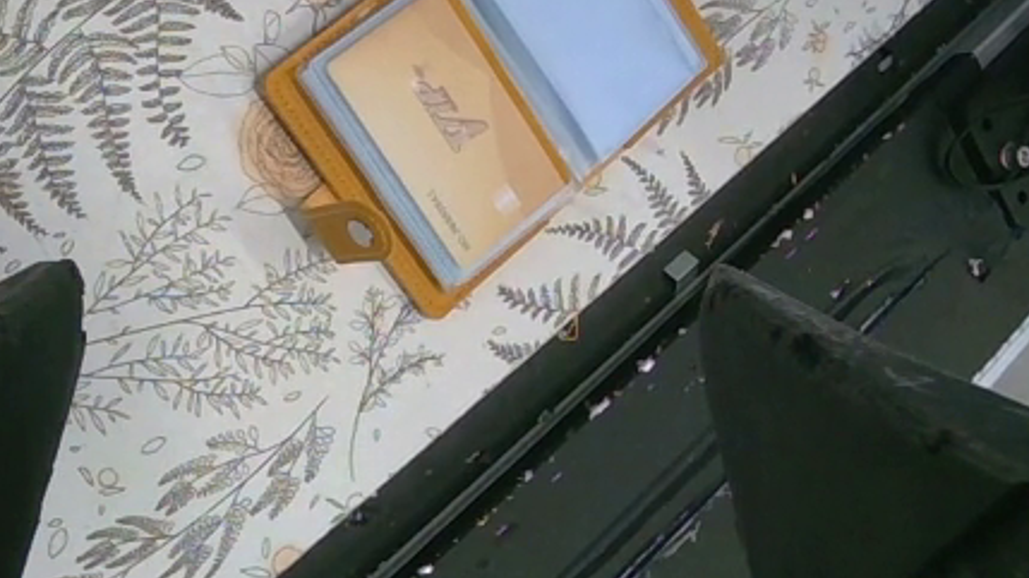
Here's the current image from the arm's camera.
Should I tell someone to clear more table space for the beige card at (473, 161) than for the card holder at (473, 89)?
No.
If someone claimed the card holder at (473, 89) is larger than the beige card at (473, 161), would they be in error?
No.
